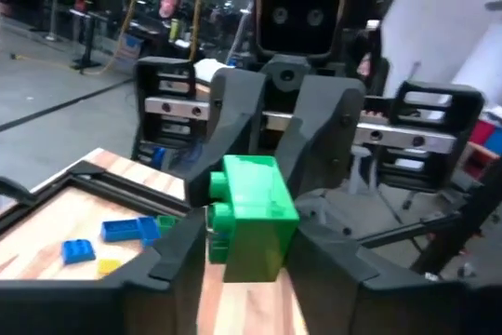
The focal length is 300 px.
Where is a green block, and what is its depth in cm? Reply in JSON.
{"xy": [253, 215], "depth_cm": 9.1}
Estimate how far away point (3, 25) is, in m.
4.906
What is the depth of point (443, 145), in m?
0.150
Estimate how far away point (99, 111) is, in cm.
332.2
